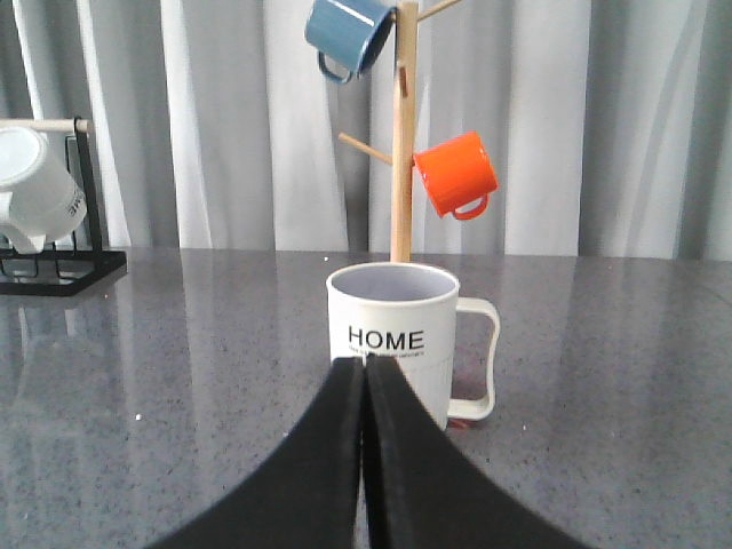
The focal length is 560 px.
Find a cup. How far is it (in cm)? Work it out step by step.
Position in the image: (347, 29)
Endpoints: (308, 41), (384, 41)
Size in the image = 384 - 308 = 76 px
True size ≈ 7.6 cm
Depth = focal length × true size / size in the image = 560 × 7.6 / 76 = 56.0 cm
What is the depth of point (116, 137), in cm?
75.1
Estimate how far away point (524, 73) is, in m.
0.685
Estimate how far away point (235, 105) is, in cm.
75.1
